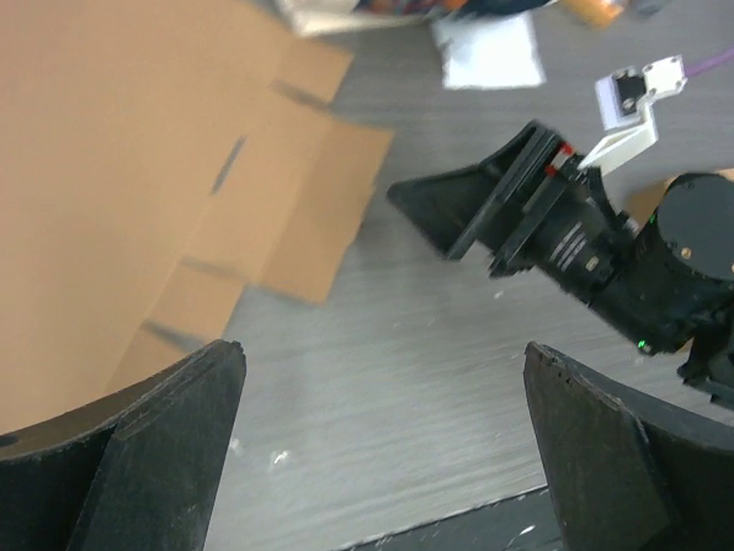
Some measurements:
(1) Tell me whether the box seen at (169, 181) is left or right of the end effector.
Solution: Pretty sure it's left.
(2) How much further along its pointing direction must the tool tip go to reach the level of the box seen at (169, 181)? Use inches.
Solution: 9.6 inches more.
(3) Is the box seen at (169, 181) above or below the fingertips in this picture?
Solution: The box seen at (169, 181) appears above the fingertips in the picture.
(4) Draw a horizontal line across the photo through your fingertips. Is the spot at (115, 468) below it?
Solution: Yes.
